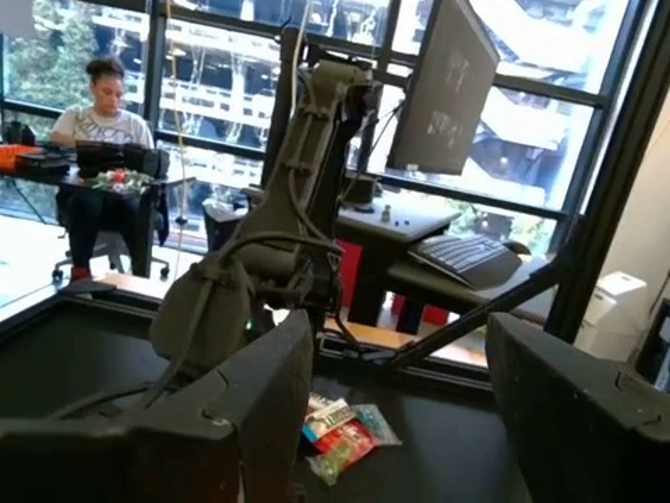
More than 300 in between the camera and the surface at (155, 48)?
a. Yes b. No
b.
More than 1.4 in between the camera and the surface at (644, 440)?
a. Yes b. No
a.
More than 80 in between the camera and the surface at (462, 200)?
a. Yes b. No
a.
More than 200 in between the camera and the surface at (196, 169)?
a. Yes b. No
b.
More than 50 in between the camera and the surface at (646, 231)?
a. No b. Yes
b.
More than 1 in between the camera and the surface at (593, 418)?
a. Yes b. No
a.
